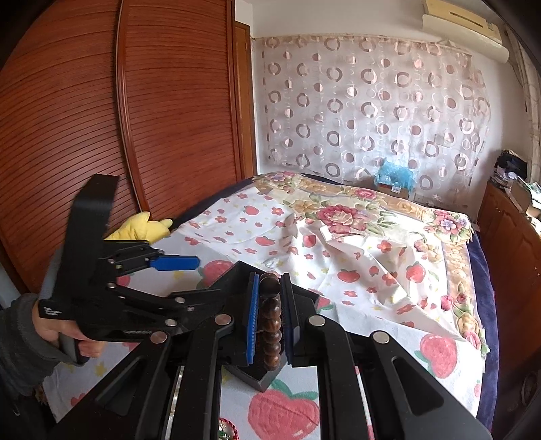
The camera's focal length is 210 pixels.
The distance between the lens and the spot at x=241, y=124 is 121.7 cm.
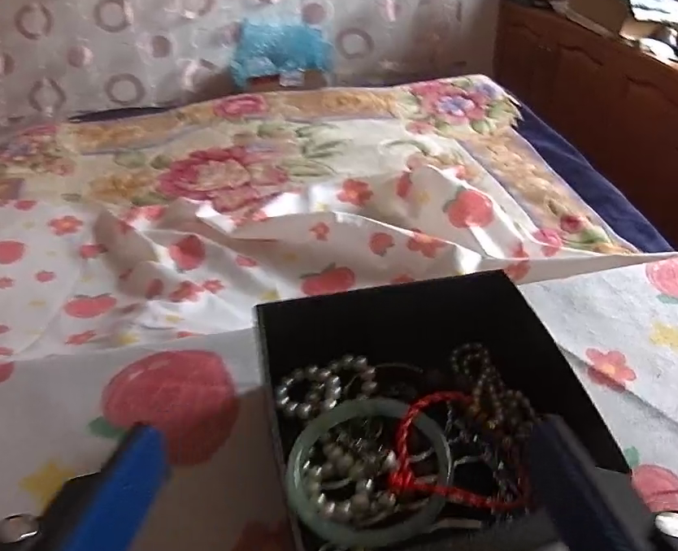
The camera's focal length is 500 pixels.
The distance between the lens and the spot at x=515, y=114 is 121.8 cm.
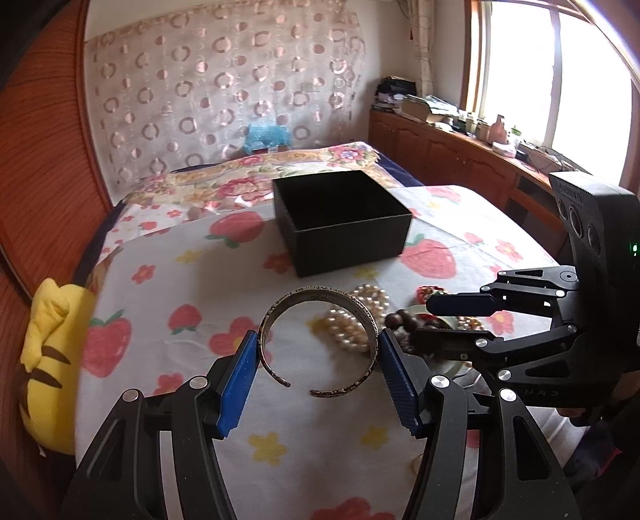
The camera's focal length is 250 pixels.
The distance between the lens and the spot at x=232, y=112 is 156.3 cm.
